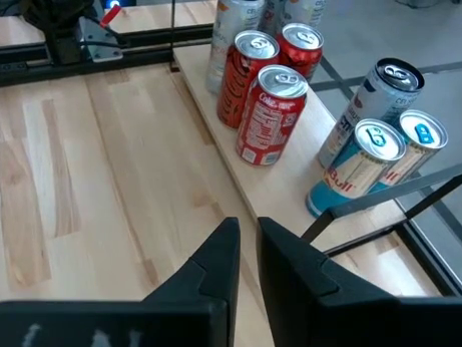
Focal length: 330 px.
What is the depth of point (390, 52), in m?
2.292
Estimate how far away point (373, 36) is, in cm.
238.2
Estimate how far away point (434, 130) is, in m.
0.335
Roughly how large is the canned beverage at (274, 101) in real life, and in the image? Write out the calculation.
Real size ≈ 12.4 cm
Opposite edges: (247, 160), (290, 69)
Apparent size = √((290 - 247)² + (160 - 69)²) = 101 px
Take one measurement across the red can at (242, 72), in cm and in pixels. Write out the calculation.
Real size ≈ 12.3 cm
Opposite edges: (217, 113), (266, 34)
Apparent size = √((266 - 217)² + (113 - 34)²) = 93 px
